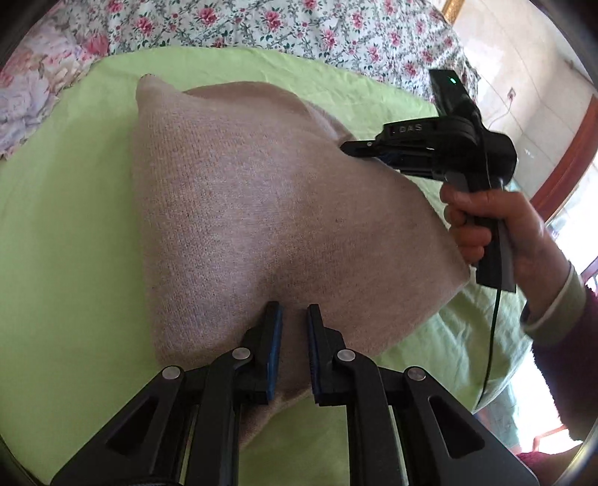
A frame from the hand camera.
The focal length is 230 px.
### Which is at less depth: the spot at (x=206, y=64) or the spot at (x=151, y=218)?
the spot at (x=151, y=218)

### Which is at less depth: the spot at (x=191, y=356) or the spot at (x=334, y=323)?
the spot at (x=191, y=356)

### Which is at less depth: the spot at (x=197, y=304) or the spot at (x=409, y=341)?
the spot at (x=197, y=304)

